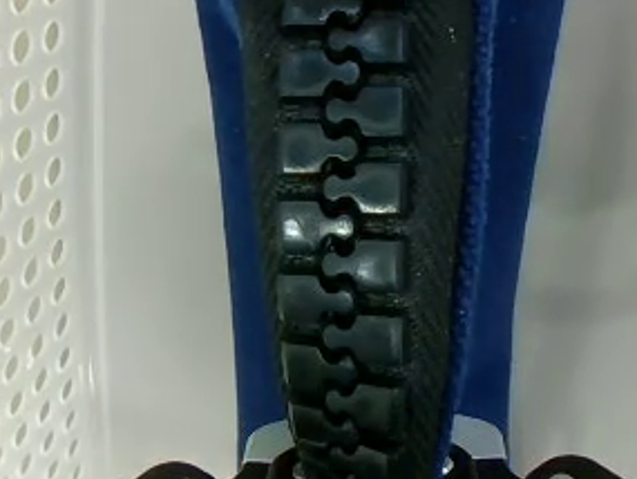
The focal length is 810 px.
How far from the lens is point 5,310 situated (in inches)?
7.90

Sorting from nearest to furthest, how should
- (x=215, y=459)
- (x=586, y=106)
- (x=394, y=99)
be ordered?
(x=394, y=99)
(x=586, y=106)
(x=215, y=459)

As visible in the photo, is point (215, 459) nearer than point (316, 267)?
No

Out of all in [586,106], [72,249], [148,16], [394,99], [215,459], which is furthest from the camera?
[215,459]

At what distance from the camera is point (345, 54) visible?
7.6cm

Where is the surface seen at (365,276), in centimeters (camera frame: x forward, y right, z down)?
(7.9, 0.5, 0.4)

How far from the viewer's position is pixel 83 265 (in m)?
0.23

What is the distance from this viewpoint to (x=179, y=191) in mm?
212

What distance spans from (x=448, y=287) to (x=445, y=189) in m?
0.01

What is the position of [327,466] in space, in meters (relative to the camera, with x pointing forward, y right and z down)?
(0.085, 0.001, 0.025)

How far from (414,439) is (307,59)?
40 mm

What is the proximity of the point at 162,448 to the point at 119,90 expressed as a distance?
0.387ft

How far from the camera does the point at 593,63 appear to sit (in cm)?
16.6

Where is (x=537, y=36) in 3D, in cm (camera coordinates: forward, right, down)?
(12.2, 3.5, -3.2)

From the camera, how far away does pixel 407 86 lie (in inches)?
2.99

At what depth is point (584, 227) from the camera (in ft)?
0.60

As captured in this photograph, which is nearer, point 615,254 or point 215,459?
point 615,254

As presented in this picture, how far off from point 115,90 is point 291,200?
0.461ft

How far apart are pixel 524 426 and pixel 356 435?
14.1 cm

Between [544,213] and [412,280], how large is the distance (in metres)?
0.11

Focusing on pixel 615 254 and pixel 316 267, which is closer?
pixel 316 267

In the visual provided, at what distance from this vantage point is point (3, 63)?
0.17 meters

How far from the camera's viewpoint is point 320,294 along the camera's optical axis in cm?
8.0
